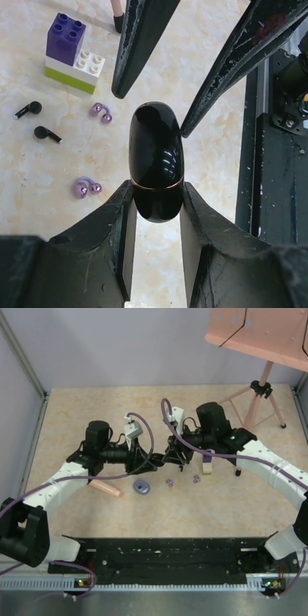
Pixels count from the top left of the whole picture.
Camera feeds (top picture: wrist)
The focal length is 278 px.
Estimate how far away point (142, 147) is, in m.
0.112
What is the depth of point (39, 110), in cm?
32.5
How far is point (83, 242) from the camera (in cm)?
7.1
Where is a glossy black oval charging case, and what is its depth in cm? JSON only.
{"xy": [156, 164], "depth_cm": 10.8}
